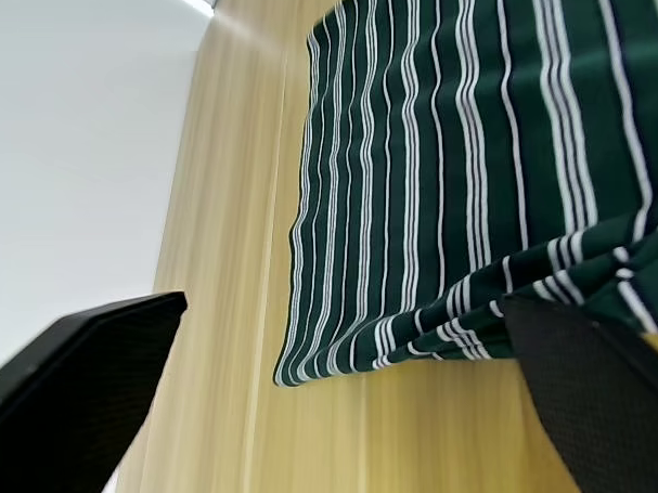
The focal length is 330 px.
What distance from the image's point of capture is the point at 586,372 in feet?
0.19

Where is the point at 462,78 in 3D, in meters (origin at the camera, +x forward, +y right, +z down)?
(0.155, 0.062, -0.077)

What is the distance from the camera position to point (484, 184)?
136 mm

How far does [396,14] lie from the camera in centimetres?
21.5

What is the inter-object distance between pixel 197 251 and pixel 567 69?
460 mm

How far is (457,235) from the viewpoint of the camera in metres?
0.14

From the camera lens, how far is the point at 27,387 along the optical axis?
4.9cm

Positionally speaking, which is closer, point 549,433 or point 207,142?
point 549,433

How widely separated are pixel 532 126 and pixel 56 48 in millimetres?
757

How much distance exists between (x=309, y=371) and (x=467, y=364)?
10.4 cm

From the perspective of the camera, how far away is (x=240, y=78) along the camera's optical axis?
1.583ft

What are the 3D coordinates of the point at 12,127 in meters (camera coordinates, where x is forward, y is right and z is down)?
(0.519, -0.486, -0.183)

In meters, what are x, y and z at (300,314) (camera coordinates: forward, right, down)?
(0.228, -0.020, 0.048)

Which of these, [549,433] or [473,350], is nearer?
[549,433]

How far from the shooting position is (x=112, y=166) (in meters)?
0.59

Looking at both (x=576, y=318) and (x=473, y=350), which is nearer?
(x=576, y=318)

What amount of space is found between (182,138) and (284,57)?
0.41m

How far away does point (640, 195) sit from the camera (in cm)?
9.4

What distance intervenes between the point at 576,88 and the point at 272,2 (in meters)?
0.45

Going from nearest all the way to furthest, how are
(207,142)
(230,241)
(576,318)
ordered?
(576,318)
(230,241)
(207,142)

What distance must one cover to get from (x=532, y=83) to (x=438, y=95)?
0.05m

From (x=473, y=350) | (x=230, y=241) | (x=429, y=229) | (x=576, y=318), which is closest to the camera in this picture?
(x=576, y=318)

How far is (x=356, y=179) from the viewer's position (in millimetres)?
212
